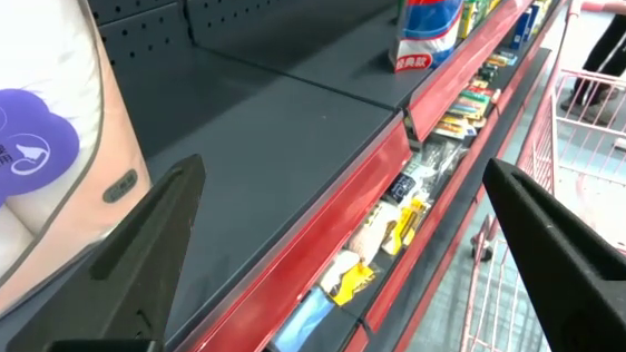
- farther item, point x=203, y=123 vs point x=355, y=333: point x=355, y=333
- point x=203, y=123 to point x=11, y=27 dist: 19 centimeters
- point x=428, y=76 z distance from camera: 40 centimeters
- farther of point x=11, y=27 and point x=228, y=319: point x=228, y=319
- lens-to-point x=452, y=212 distance: 126 centimeters
- point x=95, y=71 z-depth: 20 centimeters
- line length point x=428, y=76 to point x=452, y=212: 96 centimeters
